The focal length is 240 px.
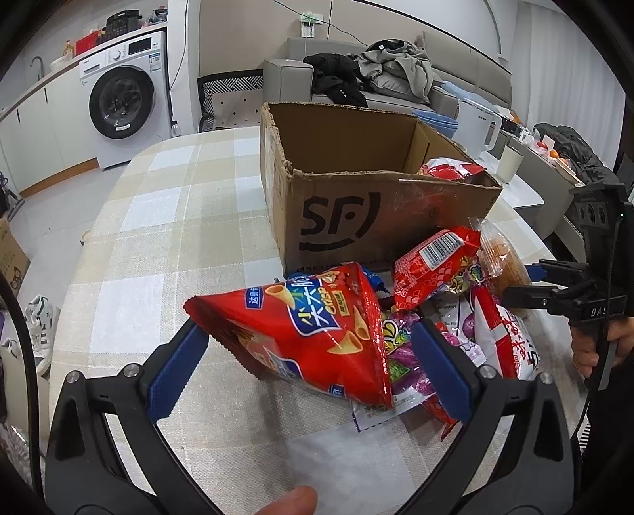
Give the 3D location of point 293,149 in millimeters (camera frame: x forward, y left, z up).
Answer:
(300, 21, 134)

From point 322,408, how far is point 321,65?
6.228 feet

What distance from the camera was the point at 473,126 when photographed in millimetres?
814

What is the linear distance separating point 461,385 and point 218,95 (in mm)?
2641

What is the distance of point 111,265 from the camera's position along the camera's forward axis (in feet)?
0.70

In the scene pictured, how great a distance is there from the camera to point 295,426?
13.7cm

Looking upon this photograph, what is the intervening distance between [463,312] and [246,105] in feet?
8.46

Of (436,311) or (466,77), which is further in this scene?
(466,77)

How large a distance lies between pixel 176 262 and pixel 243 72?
96.45 inches

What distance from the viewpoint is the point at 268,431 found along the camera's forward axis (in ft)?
0.43

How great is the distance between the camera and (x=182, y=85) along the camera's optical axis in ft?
4.08

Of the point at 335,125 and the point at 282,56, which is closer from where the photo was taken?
the point at 335,125

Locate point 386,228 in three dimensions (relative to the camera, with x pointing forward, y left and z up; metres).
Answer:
(0.194, -0.064, 0.019)

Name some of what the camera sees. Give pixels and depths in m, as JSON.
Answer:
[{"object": "red-and-white bag", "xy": [503, 341], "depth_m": 0.135}, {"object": "white kettle", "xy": [476, 123], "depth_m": 0.798}, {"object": "puffy red cone-chip bag", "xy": [317, 329], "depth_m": 0.113}, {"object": "red barcode pack", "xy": [432, 266], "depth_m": 0.170}, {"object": "open cardboard box", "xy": [357, 222], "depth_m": 0.181}]

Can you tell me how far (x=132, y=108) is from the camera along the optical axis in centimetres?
117.6

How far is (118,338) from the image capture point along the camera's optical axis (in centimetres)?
15.8

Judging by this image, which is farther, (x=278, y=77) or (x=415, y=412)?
(x=278, y=77)

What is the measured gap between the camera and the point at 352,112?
27.4 cm
